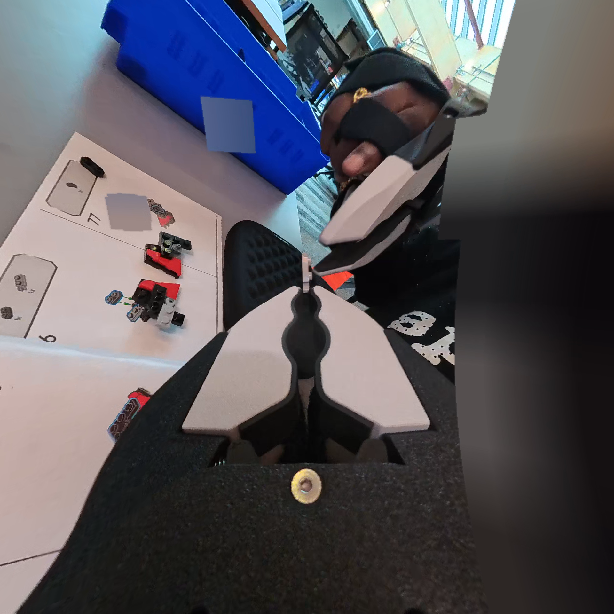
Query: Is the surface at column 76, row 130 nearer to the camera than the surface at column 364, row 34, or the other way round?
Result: surface at column 76, row 130
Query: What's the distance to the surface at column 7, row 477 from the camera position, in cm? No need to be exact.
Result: 10
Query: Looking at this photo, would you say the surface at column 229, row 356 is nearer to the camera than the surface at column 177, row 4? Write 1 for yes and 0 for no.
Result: 1
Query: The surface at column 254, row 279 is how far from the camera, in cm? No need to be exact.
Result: 24
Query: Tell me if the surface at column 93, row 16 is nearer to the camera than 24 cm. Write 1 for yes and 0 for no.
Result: 0
